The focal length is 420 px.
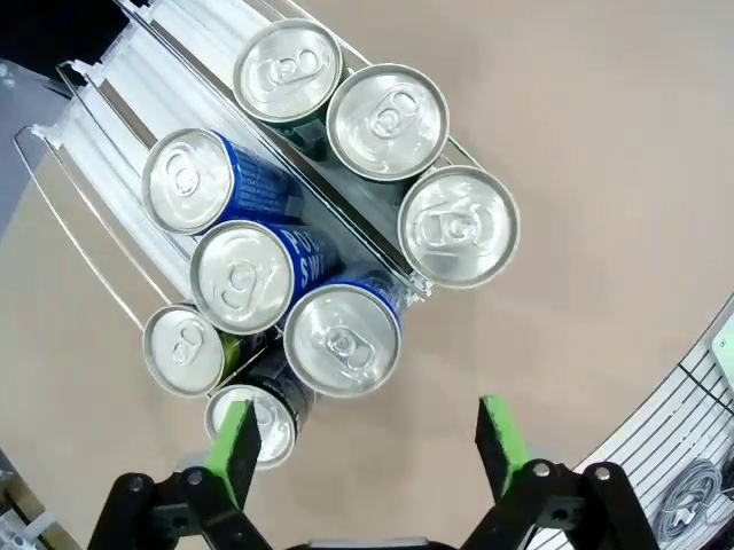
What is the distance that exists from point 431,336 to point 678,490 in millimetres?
520

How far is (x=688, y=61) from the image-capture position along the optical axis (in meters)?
0.270

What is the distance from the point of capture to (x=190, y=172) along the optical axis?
174 millimetres

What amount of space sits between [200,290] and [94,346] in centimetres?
26.5

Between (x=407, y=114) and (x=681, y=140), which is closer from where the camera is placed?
(x=407, y=114)

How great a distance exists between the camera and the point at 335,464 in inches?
13.41

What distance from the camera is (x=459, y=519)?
1.114 ft

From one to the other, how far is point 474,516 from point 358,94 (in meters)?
0.367

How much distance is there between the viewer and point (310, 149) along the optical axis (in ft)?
0.776

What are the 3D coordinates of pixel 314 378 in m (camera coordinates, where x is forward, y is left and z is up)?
(0.181, 0.024, -0.046)

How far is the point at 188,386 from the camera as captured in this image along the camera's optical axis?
20.7cm

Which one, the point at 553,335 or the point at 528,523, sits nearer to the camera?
the point at 528,523

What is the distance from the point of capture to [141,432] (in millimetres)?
355

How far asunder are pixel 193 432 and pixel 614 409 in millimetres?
392

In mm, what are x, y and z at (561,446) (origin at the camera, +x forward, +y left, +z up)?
(323, -174, -153)

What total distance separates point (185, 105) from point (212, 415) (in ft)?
0.829

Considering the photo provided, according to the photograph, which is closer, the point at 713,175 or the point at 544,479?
the point at 544,479

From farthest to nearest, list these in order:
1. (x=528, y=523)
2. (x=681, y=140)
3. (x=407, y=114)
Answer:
1. (x=681, y=140)
2. (x=407, y=114)
3. (x=528, y=523)

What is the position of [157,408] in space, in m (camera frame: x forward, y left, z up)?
(0.349, 0.204, -0.127)

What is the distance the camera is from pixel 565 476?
0.325 ft

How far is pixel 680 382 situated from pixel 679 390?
1.2 cm

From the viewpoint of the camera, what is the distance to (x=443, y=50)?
29.1cm

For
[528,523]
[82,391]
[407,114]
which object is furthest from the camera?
[82,391]
